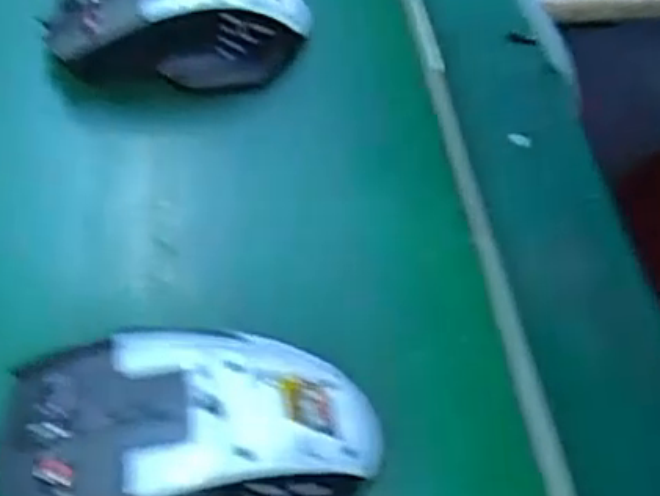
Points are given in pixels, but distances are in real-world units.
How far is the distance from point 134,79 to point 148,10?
3.4 cm

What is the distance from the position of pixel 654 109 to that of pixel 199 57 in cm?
26.4

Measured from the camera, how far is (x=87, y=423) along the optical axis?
0.287m

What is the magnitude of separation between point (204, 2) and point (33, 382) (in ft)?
0.585

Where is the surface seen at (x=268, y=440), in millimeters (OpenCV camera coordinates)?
(-19, 55, 293)

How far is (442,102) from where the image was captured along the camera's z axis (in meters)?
0.398

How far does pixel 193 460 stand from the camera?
279mm

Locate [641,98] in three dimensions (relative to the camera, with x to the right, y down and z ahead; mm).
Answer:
(162, -80, 542)

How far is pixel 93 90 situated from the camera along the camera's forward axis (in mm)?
418

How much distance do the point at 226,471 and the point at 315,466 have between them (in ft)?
0.098

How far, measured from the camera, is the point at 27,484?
0.287 meters

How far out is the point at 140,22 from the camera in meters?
0.397

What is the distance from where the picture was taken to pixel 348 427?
0.316m

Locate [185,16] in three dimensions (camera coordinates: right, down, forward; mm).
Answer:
(-60, -97, 399)

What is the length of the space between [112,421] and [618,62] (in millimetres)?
341

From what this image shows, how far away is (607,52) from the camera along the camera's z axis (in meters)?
0.507

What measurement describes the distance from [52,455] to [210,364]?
2.11 inches

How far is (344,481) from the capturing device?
30.0 centimetres
